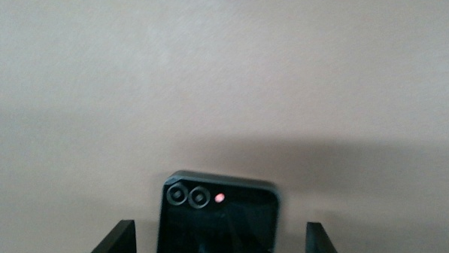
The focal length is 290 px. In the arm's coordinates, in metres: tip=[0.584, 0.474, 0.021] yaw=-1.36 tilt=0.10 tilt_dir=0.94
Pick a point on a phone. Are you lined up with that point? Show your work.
Phone: at (218, 227)
Going straight down, the gripper lands at: (225, 223)
Offset right in the image ≈ -0.004 m
Offset up in the image ≈ -0.002 m
Image right, in the arm's axes = (cos(yaw), sin(yaw)) = (cos(-1.36), sin(-1.36)) = (0.209, -0.978)
Image up, in the arm's axes = (-sin(yaw), cos(yaw)) = (0.978, 0.209)
Move = offset right * image right + offset up * image up = -0.004 * (0.209, -0.978) + (-0.002) * (0.978, 0.209) = (-0.003, 0.003) m
Target = tip + move = (0.584, 0.474) + (-0.003, 0.003) = (0.581, 0.477) m
Distance to move = sqrt((-0.003)^2 + 0.003^2) = 0.004 m
Lined up (within 0.02 m)? 0.004 < 0.02, so yes
